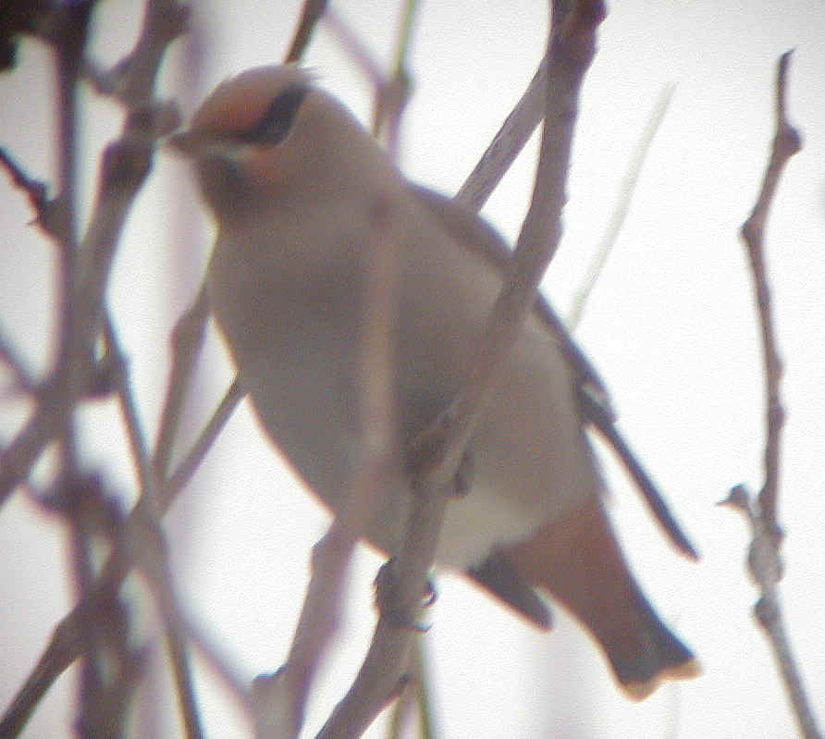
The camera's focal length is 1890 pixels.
How far into the scene is the bird, counting from the camera (mm)?
403 millimeters

Camera-to-spot at pixel (x=251, y=251) range (mm)?
419 millimeters

What's the camera's distance to the spot at pixel (x=278, y=439) (mm)?
419 millimeters

dist the bird at (x=442, y=305) to the spot at pixel (x=251, y=251) (mm)?
47 millimeters

Estimate the true distance between the spot at pixel (x=66, y=97) and the spot at pixel (x=414, y=616). I need it in mm.
129 millimeters

Compare the depth of the spot at pixel (x=66, y=97) and the spot at pixel (x=414, y=616). Which is farther?
the spot at pixel (x=414, y=616)

